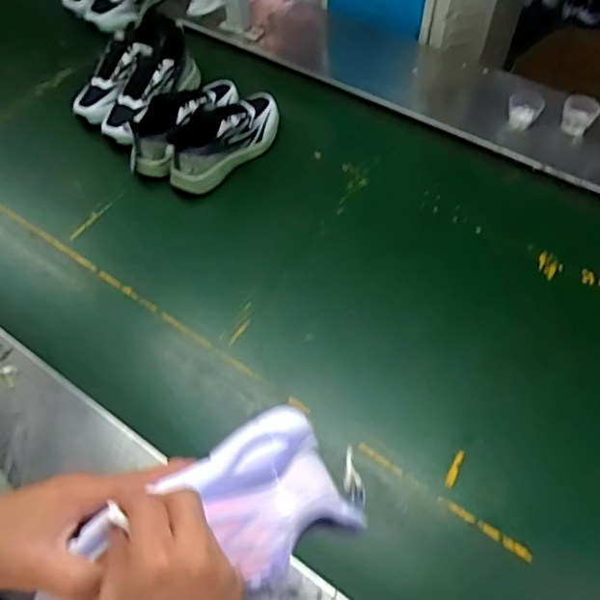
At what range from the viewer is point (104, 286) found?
0.926 meters

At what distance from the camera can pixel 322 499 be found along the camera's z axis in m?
0.419

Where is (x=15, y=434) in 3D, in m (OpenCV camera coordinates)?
(-0.393, 0.186, 0.759)

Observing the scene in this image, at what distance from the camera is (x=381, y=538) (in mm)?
710

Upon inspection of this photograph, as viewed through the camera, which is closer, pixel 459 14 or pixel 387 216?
pixel 387 216

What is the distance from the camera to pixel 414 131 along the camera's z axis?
111.4 centimetres

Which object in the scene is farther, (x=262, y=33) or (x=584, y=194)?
(x=262, y=33)

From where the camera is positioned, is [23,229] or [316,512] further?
[23,229]

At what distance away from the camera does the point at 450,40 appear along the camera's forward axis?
4.194 feet

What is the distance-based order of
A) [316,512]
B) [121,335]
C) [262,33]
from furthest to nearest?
[262,33]
[121,335]
[316,512]

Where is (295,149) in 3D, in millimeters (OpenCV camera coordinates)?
(-8, -291, 1056)

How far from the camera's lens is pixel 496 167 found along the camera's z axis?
3.399 feet

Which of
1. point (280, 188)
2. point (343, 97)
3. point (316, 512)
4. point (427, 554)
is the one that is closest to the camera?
point (316, 512)

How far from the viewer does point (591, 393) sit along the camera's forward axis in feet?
2.646

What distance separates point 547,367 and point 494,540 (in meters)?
0.288

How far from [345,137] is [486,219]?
316mm

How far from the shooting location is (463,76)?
133.1 centimetres

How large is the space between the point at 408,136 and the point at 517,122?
0.211 m

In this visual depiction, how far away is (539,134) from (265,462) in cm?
94.1

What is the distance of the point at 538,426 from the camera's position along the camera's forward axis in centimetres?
79.6

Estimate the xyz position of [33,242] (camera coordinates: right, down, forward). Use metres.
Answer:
(-0.476, -0.102, 0.978)

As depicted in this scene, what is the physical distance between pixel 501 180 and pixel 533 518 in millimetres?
585

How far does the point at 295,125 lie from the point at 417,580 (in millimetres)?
828
